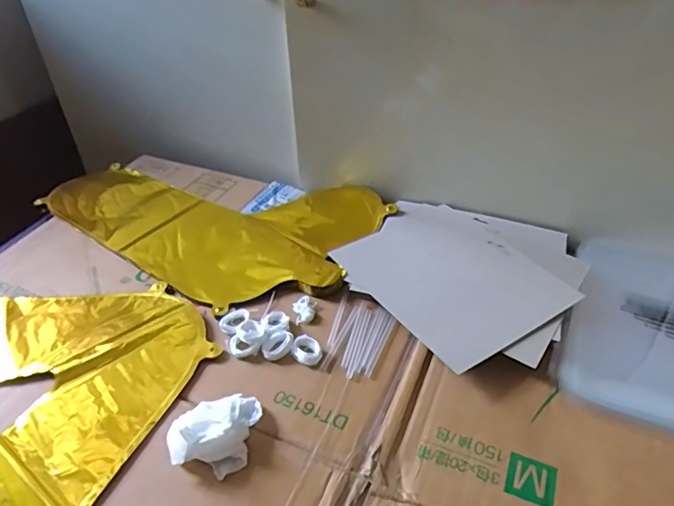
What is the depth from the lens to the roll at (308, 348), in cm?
46.2
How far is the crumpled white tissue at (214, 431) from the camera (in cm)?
39.6
